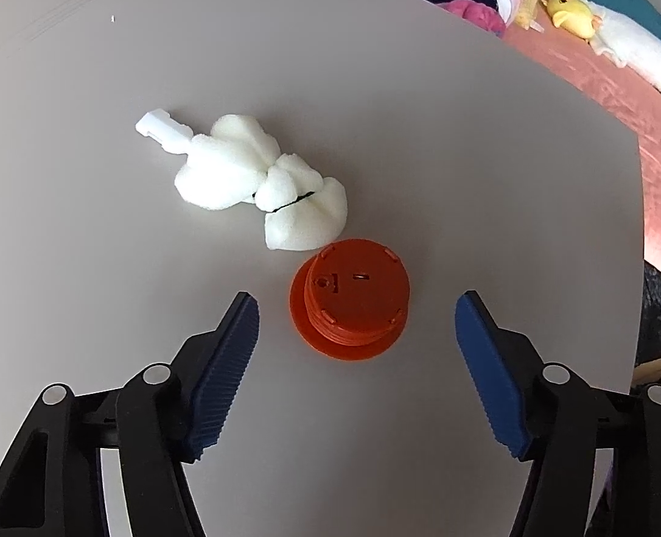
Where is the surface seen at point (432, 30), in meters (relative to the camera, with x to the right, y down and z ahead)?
(0.082, -0.194, 0.254)

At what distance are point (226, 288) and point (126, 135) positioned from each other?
0.341 feet

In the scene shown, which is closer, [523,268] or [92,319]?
[92,319]

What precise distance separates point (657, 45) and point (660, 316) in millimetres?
1313

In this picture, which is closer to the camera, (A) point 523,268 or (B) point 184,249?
(B) point 184,249

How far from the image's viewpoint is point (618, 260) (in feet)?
0.622

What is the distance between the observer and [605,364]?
0.160 metres

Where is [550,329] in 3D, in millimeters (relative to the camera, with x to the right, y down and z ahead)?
(109, 34, 164)

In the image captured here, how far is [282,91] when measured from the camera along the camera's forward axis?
0.198m

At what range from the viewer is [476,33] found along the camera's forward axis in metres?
0.266

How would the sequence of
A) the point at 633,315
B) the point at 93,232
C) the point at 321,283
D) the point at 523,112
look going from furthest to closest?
the point at 523,112, the point at 633,315, the point at 93,232, the point at 321,283

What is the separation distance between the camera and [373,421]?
0.138m

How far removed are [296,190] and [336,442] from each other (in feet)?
0.329

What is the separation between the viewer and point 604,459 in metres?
0.138

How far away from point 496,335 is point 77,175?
0.196m

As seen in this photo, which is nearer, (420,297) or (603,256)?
(420,297)

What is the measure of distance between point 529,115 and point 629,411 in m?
0.231

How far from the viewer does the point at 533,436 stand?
63 mm

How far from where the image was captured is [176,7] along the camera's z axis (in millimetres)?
224

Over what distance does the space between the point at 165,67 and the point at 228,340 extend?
189 mm

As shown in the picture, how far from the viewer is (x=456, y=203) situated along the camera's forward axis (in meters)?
0.185

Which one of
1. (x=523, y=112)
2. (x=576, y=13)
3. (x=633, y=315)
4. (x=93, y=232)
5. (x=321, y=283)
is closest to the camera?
(x=321, y=283)

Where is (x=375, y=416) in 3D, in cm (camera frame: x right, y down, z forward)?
(1.7, 5.8, 13.9)
